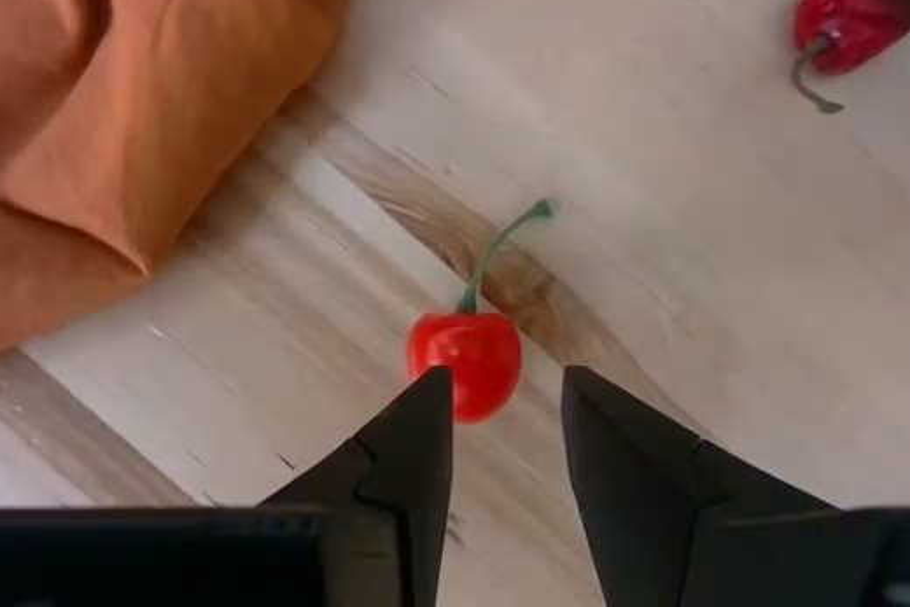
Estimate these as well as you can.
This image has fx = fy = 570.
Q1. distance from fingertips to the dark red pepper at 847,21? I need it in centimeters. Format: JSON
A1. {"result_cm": 10.8}

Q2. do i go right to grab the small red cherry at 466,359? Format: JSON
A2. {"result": false}

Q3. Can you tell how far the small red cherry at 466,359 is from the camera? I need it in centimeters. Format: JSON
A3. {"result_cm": 12.7}

